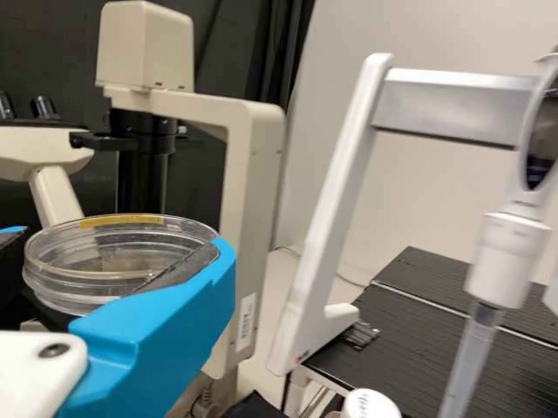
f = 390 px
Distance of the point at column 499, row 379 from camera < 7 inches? nope
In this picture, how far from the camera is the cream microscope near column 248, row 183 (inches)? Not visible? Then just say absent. 11.3 inches
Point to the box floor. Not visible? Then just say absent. absent
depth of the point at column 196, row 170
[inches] 38.1 inches
